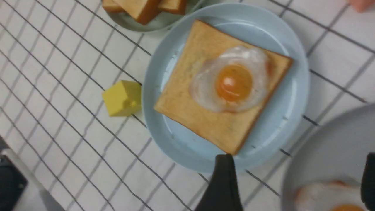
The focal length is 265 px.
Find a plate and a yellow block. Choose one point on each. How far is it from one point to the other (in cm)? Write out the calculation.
Plate: at (293, 96), depth: about 28.1 cm
Yellow block: at (122, 98), depth: about 33.6 cm
Gap in the image plane: about 19.5 cm
Depth gap = 33.6 - 28.1 = 5.5 cm
Distance = sqrt(gap in the image plane^2 + depth gap^2) = sqrt(19.5^2 + 5.5^2) = 20.3 cm
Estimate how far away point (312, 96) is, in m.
0.271
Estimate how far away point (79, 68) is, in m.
0.422
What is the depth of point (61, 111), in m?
0.437
